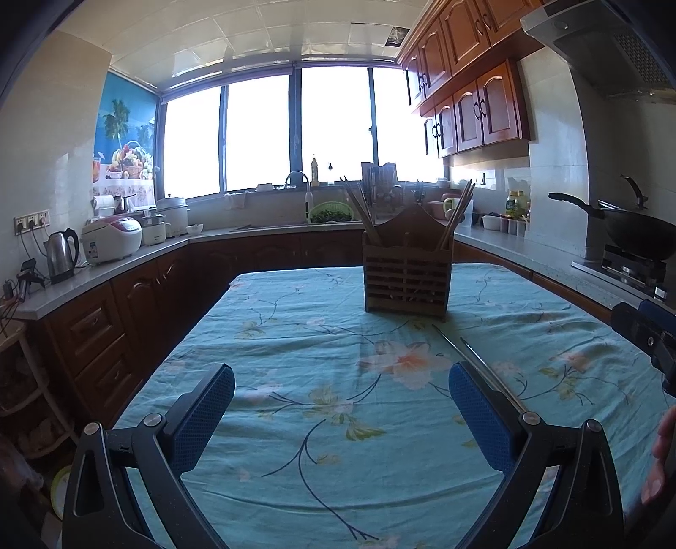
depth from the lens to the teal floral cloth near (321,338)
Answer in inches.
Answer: ~15.8 inches
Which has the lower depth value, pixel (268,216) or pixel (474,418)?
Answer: pixel (474,418)
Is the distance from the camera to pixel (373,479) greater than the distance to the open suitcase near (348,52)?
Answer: not in the image
